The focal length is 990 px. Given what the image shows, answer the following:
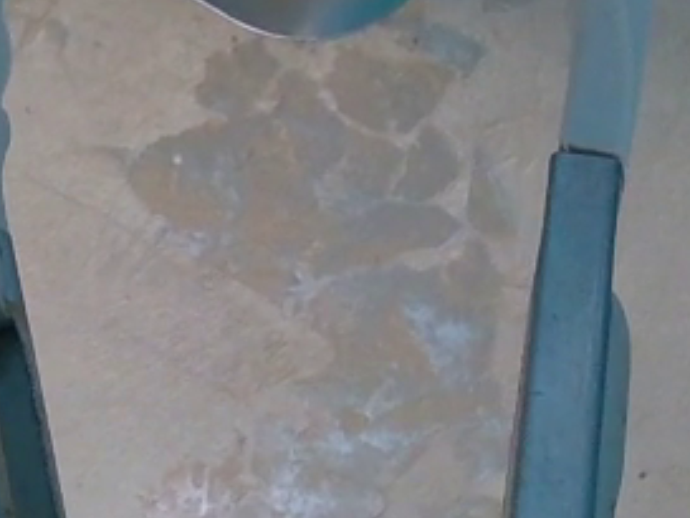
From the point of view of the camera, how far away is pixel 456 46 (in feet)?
0.829

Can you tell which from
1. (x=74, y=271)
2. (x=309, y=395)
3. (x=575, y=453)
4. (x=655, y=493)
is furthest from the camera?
(x=655, y=493)

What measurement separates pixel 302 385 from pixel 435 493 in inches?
1.97

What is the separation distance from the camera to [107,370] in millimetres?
240

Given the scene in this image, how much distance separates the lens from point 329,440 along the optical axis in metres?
0.258

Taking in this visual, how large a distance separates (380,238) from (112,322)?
0.070 metres

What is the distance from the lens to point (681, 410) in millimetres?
285

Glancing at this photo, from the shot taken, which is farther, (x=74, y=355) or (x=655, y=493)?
(x=655, y=493)

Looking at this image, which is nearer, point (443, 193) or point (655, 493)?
point (443, 193)

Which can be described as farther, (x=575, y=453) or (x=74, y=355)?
(x=74, y=355)

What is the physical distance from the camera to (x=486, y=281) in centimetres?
26.4

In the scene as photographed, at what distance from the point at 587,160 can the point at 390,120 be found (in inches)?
6.38

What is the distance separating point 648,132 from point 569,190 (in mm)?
192

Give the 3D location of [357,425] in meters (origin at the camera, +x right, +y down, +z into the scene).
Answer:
(0.003, 0.044, 0.259)

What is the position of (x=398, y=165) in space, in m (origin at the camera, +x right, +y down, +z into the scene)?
(0.013, -0.023, 0.253)

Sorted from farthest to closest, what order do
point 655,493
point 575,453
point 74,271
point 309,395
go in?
point 655,493 > point 309,395 > point 74,271 > point 575,453

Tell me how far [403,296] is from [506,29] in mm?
70

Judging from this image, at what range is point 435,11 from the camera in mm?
250

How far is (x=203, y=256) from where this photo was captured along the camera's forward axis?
0.795 ft

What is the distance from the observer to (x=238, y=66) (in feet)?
0.783

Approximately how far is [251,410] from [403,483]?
48mm

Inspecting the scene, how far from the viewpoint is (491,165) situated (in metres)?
0.259

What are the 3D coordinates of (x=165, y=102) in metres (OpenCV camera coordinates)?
(-0.042, -0.036, 0.235)
